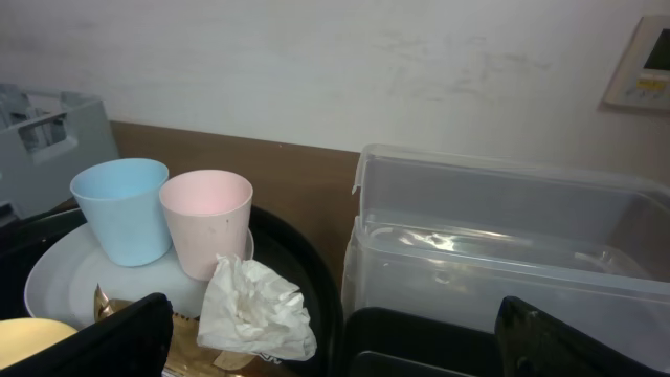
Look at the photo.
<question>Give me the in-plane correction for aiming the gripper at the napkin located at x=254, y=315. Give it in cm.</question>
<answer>Just 5.2 cm to the left and 9.9 cm down.</answer>
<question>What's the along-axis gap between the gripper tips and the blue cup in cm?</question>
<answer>That'd be 22.5 cm.</answer>
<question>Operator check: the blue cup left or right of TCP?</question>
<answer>For the blue cup, it's left.</answer>
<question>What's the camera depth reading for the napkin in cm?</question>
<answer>It's 22.4 cm away.</answer>
